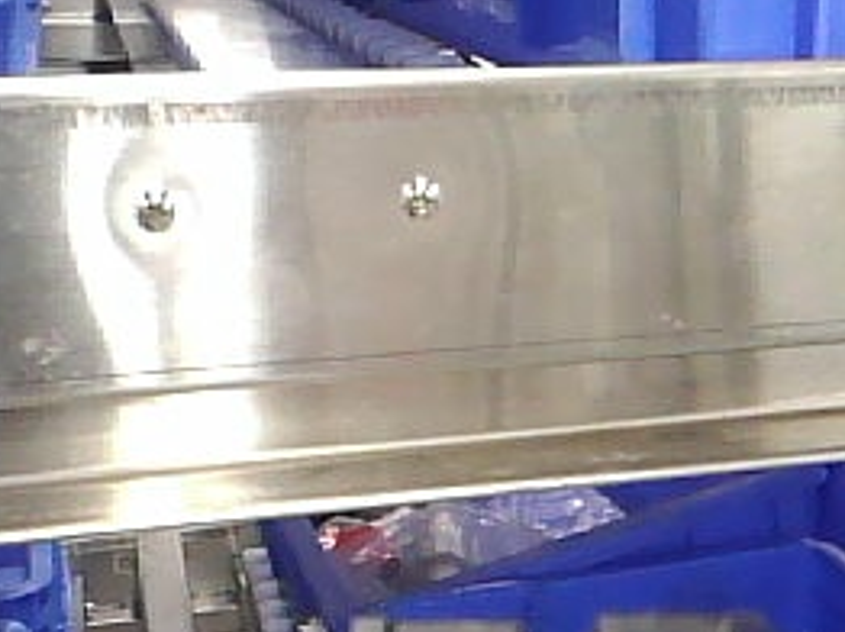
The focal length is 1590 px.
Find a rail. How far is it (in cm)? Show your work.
Pixel: (801, 249)
Opposite edges: (534, 74), (546, 476)
Size in pixels = √((546 - 534)² + (476 - 74)²) = 402 px
Real size ≈ 9.6 cm
Distance from the camera = focal length × real size / size in pixels = 1590 × 9.6 / 402 = 38.0 cm
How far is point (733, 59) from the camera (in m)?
0.39
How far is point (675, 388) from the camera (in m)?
0.38
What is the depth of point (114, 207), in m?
0.33
